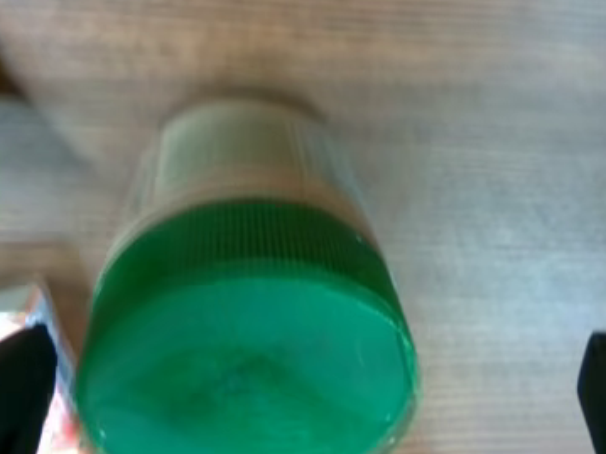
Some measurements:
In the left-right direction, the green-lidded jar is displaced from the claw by 1 centimetre left.
